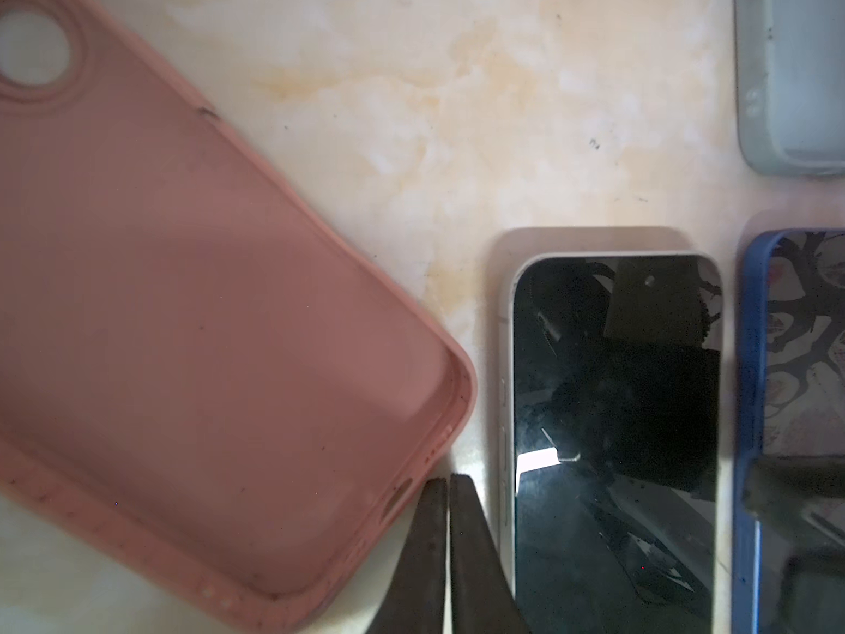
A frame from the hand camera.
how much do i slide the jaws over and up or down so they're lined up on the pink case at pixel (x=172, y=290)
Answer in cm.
left: 5.9 centimetres / up: 5.3 centimetres
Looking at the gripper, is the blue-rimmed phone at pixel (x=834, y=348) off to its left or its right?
right
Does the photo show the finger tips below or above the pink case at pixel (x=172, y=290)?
below
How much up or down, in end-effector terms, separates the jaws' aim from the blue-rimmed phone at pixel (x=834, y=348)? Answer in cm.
up: 1.2 centimetres
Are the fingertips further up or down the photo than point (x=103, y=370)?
down
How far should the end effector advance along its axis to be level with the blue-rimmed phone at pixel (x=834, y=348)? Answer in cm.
4.7 centimetres
